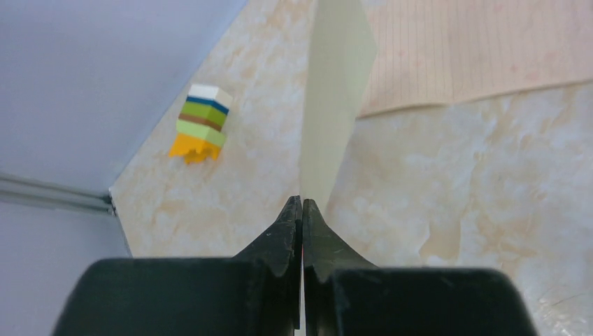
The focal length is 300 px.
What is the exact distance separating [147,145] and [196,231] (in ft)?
0.724

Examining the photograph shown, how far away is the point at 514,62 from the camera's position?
0.259m

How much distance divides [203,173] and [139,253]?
16.2 cm

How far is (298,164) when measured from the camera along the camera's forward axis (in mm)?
348

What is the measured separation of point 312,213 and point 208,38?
0.507 metres

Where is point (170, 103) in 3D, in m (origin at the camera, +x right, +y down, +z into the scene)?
(-0.244, -0.119, 0.560)

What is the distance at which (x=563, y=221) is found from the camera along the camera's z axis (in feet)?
0.705

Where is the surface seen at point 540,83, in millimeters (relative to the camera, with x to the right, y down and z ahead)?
(196, -69, 245)

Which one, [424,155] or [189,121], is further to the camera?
[189,121]

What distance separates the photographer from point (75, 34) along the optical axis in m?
0.422

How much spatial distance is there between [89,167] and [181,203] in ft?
0.782

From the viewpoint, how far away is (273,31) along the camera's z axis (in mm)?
443

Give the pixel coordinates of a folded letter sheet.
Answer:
(336, 91)

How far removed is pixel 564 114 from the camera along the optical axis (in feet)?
0.763

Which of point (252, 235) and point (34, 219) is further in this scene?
point (34, 219)

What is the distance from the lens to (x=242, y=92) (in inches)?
17.27

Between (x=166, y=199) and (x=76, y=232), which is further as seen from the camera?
(x=76, y=232)

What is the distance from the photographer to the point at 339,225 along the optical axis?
0.303 metres
